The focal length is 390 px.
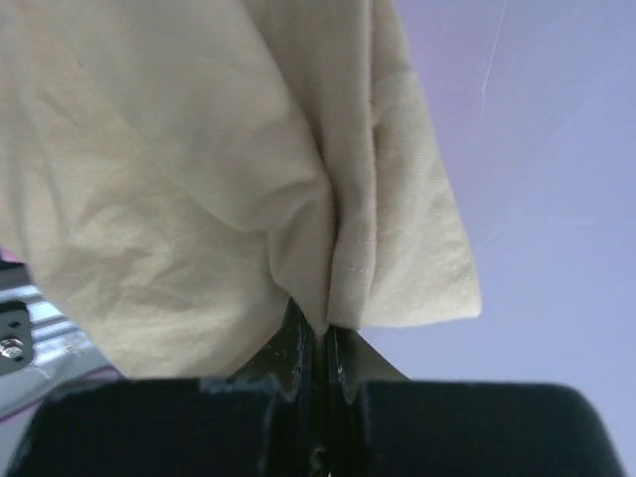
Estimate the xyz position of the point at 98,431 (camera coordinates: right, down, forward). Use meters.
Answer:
(-0.018, 0.015, 0.031)

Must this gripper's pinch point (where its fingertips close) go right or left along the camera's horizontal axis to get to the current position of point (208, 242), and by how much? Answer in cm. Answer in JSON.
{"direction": "left", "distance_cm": 4.5}

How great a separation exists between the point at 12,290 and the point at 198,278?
20.4 cm

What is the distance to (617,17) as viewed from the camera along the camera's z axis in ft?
0.63

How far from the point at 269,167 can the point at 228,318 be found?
6.7 centimetres

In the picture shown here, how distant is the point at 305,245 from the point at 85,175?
0.10 metres

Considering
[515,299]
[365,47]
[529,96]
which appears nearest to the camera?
[365,47]

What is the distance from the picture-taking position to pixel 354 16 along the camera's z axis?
129 millimetres

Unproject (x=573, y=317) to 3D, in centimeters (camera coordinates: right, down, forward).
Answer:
(15.4, 4.6, 23.5)

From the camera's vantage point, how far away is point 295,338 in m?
0.09

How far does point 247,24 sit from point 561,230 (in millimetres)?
204

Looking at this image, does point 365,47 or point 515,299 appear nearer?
point 365,47

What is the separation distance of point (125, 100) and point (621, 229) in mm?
252

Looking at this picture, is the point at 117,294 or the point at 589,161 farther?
the point at 589,161

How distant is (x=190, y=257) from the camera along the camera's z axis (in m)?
0.16

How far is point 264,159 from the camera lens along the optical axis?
0.14 metres

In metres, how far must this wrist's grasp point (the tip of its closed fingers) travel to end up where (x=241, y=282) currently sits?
0.03

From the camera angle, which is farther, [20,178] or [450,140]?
[450,140]

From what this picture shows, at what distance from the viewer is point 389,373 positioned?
34 millimetres

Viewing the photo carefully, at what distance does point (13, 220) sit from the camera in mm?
172

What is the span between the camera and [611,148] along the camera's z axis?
205mm

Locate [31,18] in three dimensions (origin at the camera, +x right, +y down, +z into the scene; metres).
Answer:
(-0.113, -0.087, 0.150)

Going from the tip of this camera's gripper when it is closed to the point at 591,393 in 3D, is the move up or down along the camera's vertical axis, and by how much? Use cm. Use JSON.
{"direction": "down", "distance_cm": 7.3}

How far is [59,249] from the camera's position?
6.61 inches

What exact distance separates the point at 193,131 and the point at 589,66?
0.673ft

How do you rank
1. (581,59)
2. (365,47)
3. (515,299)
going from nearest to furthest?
1. (365,47)
2. (581,59)
3. (515,299)

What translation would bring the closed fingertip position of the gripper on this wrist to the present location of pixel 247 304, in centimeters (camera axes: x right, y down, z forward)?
(-2.9, 0.6, 1.0)
